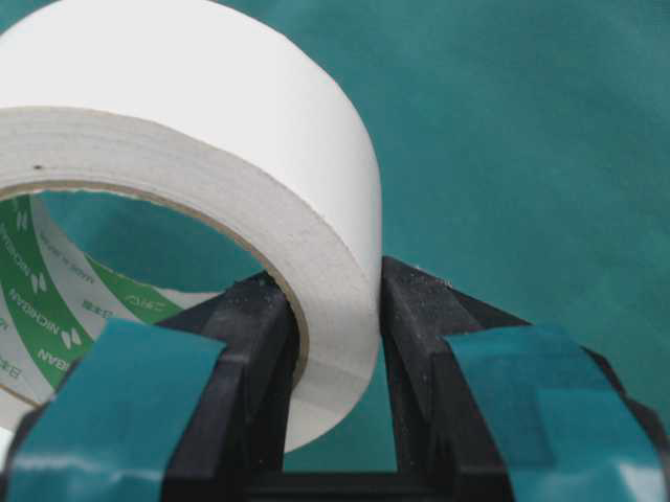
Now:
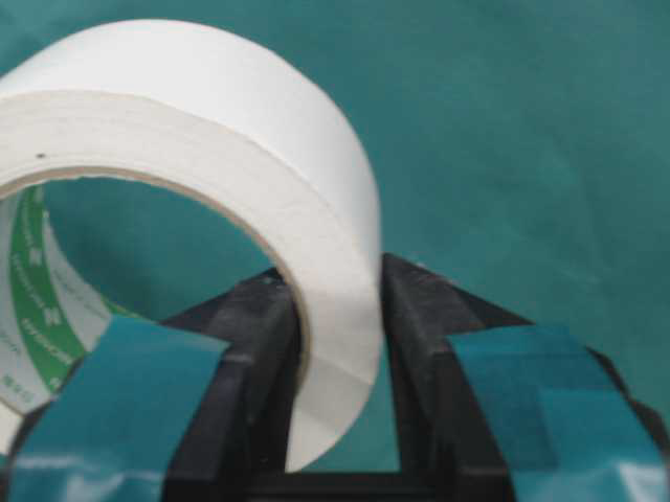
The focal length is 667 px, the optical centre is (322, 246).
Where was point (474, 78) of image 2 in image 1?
[470, 161]
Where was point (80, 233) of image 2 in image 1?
hidden
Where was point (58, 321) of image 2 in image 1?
hidden
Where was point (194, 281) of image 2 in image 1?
hidden
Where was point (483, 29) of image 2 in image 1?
[474, 119]
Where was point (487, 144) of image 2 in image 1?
[486, 218]
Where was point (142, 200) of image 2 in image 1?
[183, 280]
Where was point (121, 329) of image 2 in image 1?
on the gripper
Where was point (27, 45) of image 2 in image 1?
hidden
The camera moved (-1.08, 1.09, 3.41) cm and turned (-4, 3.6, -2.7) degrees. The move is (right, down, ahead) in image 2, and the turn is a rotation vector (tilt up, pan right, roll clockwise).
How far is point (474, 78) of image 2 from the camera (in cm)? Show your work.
Match in image 1: (470, 161)
Lens distortion: small
Corrected for the turn = (470, 161) rotated by (4, -3.6, 2.7) degrees = (433, 121)
Parallax in y = 121 − 78 = 43 px
Pixels from centre = 121 − 246 = -125 px
Depth = (focal length × move down − pixels from centre × move ahead) ÷ parallax = (667 × 1.09 − (-125) × 3.41) ÷ 43 = (727.03 − (-426.25)) ÷ 43 = 1153.28 ÷ 43 = 26.8 cm
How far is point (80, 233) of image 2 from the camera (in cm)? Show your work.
Match in image 1: hidden, so can't triangulate
Depth ≈ 30.2 cm
